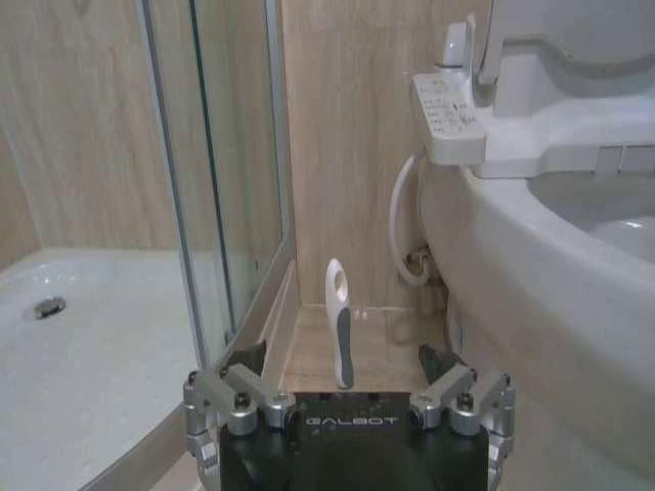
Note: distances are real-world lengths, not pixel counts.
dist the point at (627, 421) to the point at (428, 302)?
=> 65.0 cm.
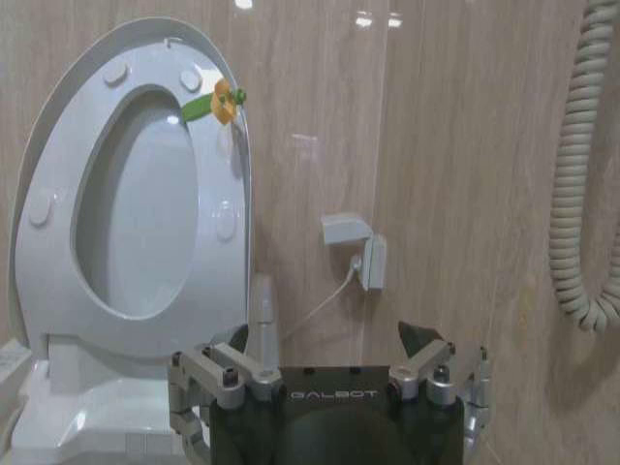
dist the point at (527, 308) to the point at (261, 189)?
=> 64.8 cm.
